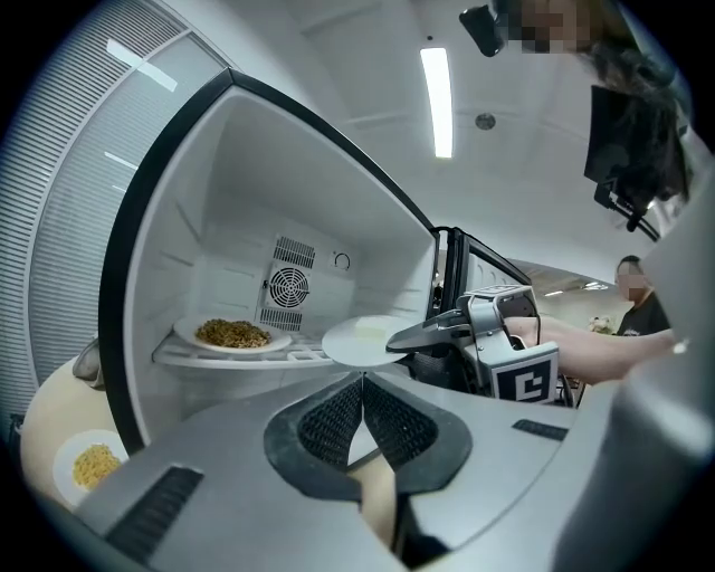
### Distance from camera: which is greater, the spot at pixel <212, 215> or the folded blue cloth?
I don't see a folded blue cloth.

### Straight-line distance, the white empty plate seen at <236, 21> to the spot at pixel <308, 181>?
I can't see the white empty plate here.

